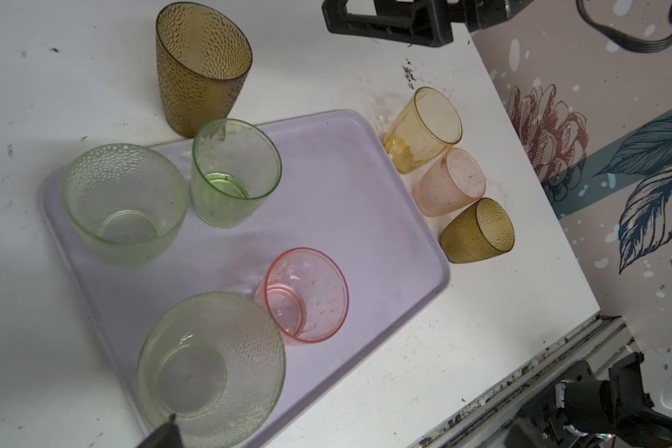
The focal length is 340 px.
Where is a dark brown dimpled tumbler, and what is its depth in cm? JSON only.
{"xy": [203, 49], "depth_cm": 32.7}
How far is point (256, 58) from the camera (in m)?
0.438
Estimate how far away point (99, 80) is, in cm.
32.8
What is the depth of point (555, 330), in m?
0.559
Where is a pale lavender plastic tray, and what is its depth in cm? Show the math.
Pixel: (342, 209)
Endpoints: (103, 347), (400, 178)
Size in the image = √((400 − 103)² + (347 − 178)²) = 342 px
Real size ≈ 38.2 cm
Depth = focal length × real size / size in the image = 340 × 38.2 / 342 = 38.0 cm
